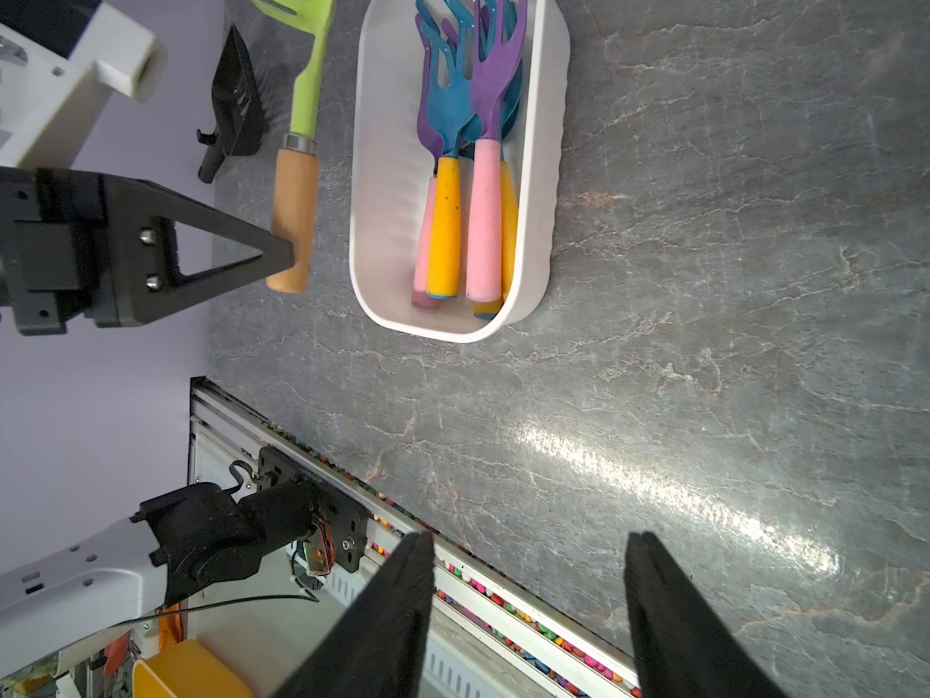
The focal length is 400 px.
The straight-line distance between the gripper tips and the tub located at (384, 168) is 32cm.
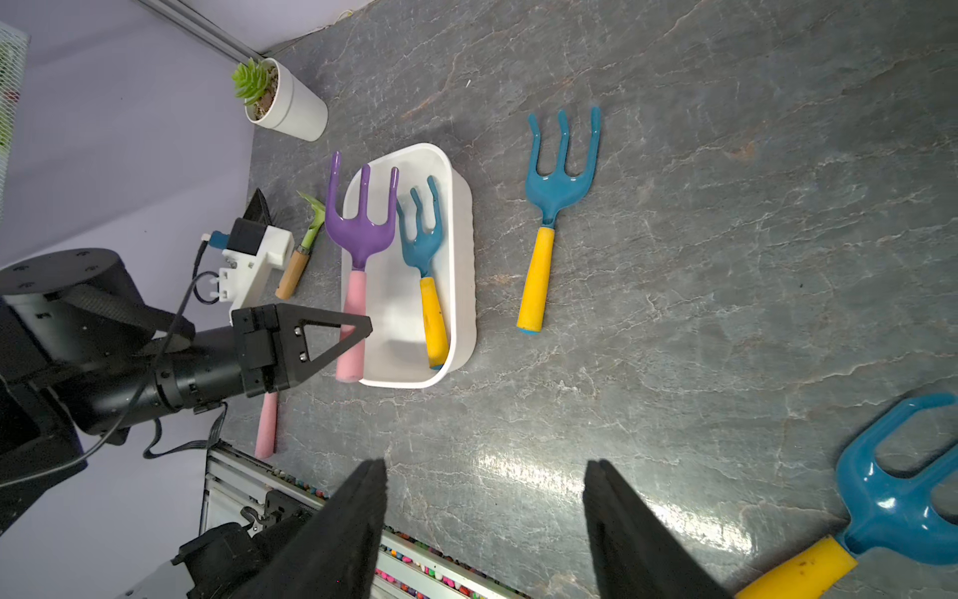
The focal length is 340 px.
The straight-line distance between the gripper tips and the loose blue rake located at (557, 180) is 31cm.
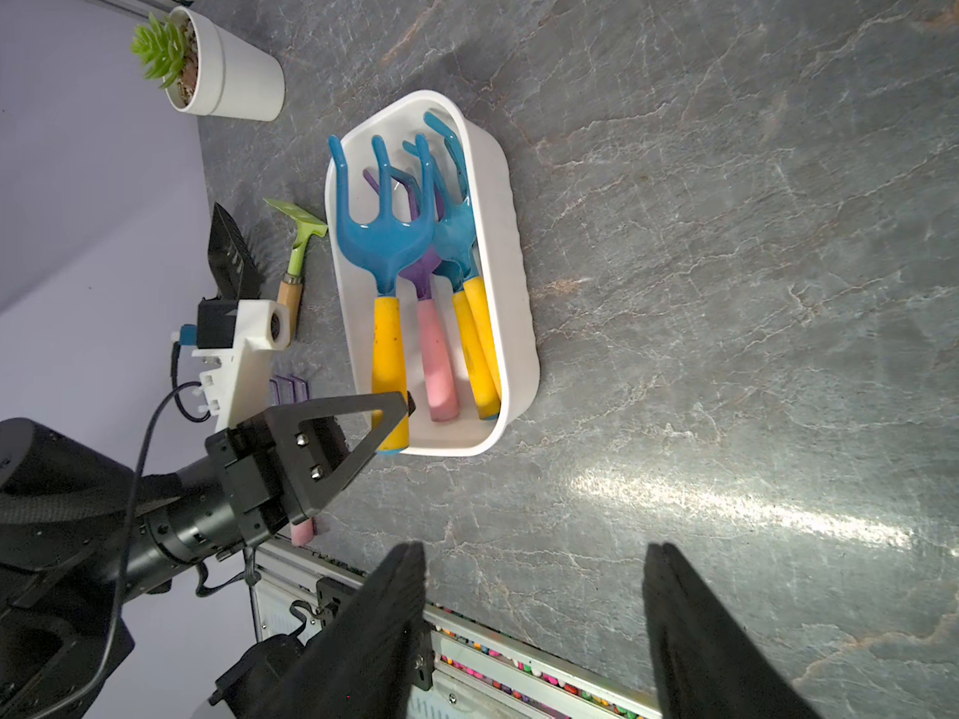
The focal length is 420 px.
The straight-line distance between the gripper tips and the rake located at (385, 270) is 25cm.
